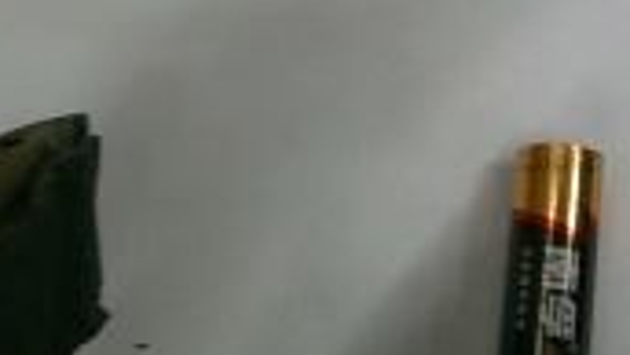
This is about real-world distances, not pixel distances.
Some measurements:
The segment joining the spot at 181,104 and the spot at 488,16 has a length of 2.4 inches.
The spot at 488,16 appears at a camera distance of 5.8 inches.
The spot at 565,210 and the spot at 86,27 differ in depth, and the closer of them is the spot at 565,210.
